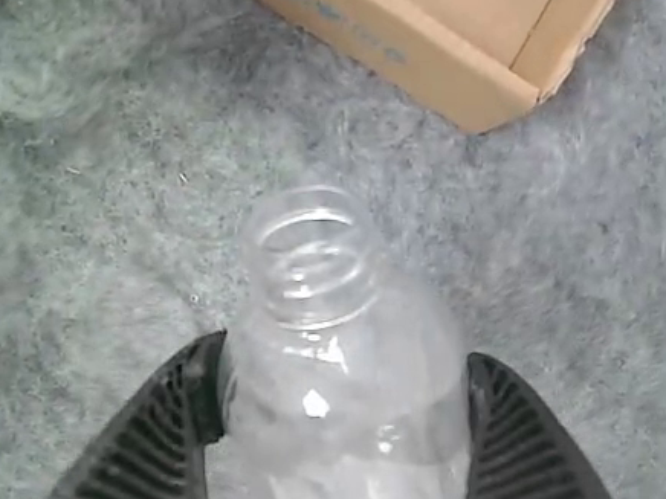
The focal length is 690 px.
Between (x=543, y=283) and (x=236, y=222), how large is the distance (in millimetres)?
104

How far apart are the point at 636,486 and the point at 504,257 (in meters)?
0.091

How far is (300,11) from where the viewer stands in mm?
210

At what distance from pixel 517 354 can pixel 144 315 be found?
12.2cm

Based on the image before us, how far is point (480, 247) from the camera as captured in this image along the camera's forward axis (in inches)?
8.94

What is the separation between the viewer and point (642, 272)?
0.757 feet

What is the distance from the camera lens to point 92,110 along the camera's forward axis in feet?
0.722

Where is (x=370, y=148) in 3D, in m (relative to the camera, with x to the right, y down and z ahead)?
(0.012, -0.033, 0.225)

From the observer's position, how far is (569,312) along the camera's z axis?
0.229 metres

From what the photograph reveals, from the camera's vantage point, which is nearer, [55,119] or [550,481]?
[550,481]

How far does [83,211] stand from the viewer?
0.720ft

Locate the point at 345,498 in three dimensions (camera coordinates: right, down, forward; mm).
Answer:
(2, 42, 116)

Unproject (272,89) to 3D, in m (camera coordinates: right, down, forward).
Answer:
(-0.019, -0.051, 0.223)

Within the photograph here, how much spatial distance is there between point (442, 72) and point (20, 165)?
0.430 ft

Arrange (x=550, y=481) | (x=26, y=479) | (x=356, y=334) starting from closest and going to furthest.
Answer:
(x=550, y=481), (x=356, y=334), (x=26, y=479)

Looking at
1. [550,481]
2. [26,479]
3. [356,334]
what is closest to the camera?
[550,481]

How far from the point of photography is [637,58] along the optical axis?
231 mm

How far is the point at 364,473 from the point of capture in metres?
0.116

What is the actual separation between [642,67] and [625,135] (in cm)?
2.4

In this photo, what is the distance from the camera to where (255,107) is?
22.3 cm

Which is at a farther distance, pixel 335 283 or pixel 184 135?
pixel 184 135

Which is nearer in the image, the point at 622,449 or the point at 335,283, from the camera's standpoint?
the point at 335,283

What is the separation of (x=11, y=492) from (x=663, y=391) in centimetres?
21.4
